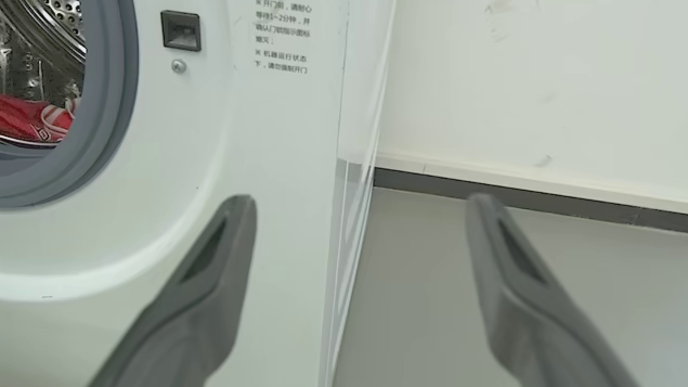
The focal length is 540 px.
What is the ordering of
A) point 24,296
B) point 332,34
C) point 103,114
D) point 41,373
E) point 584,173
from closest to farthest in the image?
1. point 332,34
2. point 103,114
3. point 24,296
4. point 41,373
5. point 584,173

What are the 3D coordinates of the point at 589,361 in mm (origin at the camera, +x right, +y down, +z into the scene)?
(34, 23, 74)

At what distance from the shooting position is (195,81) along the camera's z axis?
326 millimetres

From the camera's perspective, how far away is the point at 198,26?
0.304m

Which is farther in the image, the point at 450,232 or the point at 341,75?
the point at 450,232

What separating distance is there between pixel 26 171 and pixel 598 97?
32.57 inches

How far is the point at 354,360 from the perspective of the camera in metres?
0.716

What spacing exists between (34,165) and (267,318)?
0.677 feet

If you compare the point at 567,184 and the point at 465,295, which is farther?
the point at 567,184

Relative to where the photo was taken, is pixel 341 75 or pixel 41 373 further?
pixel 41 373

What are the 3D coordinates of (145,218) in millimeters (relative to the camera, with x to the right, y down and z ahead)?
(-149, 18, 400)

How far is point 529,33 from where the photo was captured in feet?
2.752

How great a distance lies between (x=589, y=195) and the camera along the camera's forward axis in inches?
37.88

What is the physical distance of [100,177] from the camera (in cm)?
38.8

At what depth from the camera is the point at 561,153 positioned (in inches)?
37.00

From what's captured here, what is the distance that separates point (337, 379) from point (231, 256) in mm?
638

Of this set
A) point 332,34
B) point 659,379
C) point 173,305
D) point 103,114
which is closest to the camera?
point 173,305

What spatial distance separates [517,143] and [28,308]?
0.785 metres

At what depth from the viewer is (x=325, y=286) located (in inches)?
15.11

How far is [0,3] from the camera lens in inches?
25.53

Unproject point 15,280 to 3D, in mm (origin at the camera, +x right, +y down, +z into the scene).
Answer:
(-283, 74, 458)

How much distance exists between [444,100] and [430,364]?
0.454 m

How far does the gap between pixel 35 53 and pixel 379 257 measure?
0.574m
